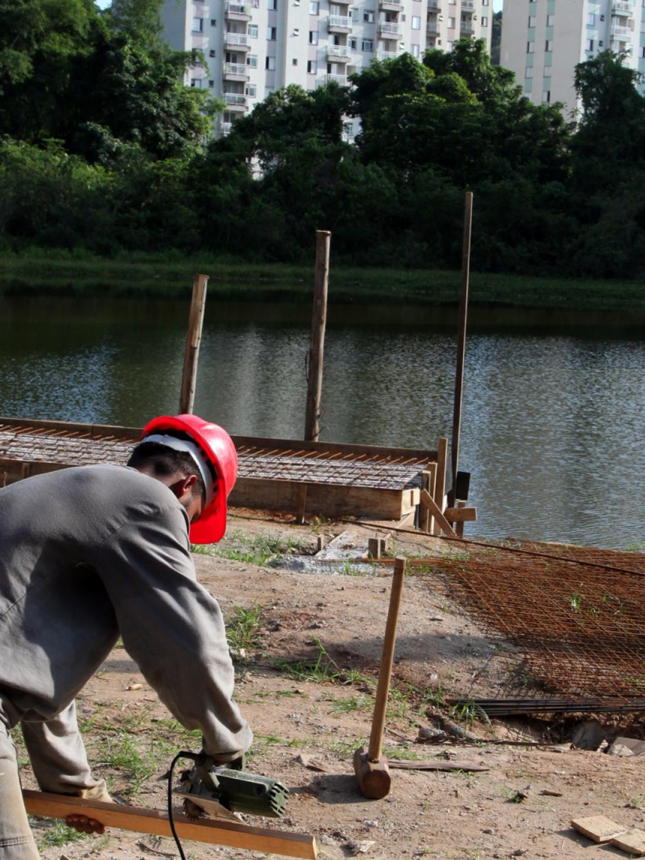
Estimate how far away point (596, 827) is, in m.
4.883
